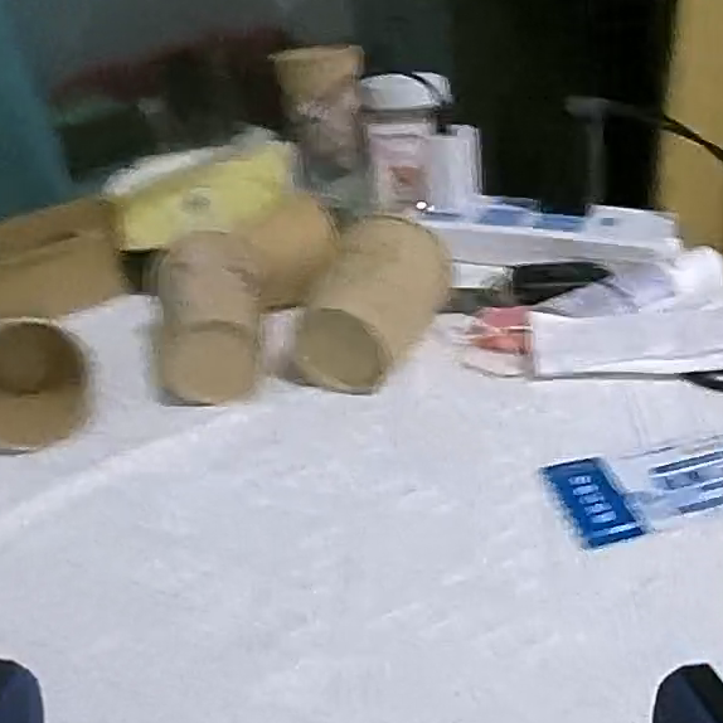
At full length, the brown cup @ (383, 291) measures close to 101 mm.
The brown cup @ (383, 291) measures 57 mm across.
